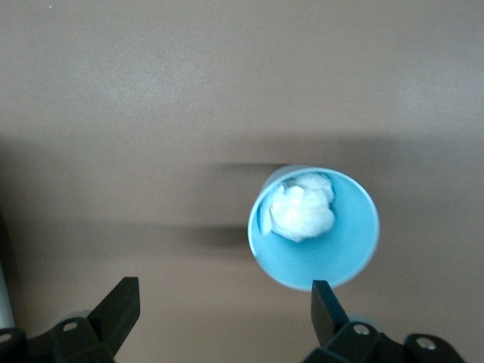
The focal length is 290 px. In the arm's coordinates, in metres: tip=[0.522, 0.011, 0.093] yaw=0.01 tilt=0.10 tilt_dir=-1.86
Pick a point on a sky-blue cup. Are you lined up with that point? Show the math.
Sky-blue cup: at (335, 256)
Where the gripper would land: (236, 233)
Offset right in the picture ≈ 0.073 m
Offset up in the picture ≈ 0.004 m
Picture right, in the arm's axes = (cos(yaw), sin(yaw)) = (cos(0.01), sin(0.01)) = (1.000, 0.010)
Picture up, in the arm's axes = (-sin(yaw), cos(yaw)) = (-0.010, 1.000)
Move = offset right × picture right + offset up × picture up = 0.073 × (1.000, 0.010) + 0.004 × (-0.010, 1.000) = (0.073, 0.005) m
New position = tip + move = (0.522, 0.011) + (0.073, 0.005) = (0.595, 0.016) m
Distance to move = √(0.073² + 0.005²) = 0.073 m
Lined up (within 0.02 m)? 0.073 ≥ 0.02, so no
